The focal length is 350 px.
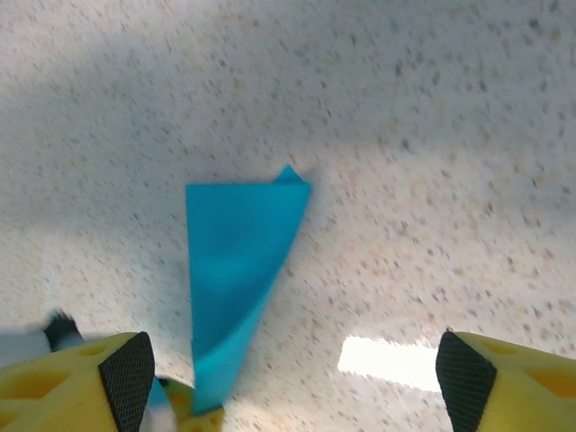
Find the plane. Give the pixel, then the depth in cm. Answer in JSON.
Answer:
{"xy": [238, 261], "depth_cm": 20.3}

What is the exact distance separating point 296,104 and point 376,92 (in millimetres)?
41

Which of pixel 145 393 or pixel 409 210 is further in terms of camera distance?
pixel 409 210

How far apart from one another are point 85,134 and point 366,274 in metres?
0.238

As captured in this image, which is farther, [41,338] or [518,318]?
[518,318]

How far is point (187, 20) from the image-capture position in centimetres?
20.5

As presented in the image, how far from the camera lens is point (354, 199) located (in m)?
0.166

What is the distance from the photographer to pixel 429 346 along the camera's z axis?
0.156m

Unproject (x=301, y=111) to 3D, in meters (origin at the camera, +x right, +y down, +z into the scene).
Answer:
(0.006, -0.054, 0.174)

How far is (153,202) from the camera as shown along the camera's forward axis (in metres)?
0.239

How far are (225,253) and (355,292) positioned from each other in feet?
0.263

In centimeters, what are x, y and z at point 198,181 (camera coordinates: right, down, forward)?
(-5.6, -2.3, 21.6)

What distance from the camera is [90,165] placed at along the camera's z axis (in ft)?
0.894

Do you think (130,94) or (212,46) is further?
(130,94)

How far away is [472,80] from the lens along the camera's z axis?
0.135 metres

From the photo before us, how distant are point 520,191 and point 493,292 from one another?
4.1 centimetres

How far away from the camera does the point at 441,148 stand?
144 mm

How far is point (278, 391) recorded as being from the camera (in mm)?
203
